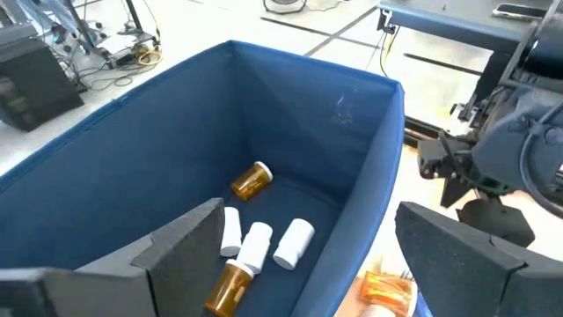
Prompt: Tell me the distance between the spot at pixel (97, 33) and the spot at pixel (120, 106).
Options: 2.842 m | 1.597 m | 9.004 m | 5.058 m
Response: 2.842 m

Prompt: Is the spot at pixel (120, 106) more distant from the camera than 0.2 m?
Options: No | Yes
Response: Yes

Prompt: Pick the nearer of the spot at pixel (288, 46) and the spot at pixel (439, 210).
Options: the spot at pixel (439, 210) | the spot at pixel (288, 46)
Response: the spot at pixel (439, 210)

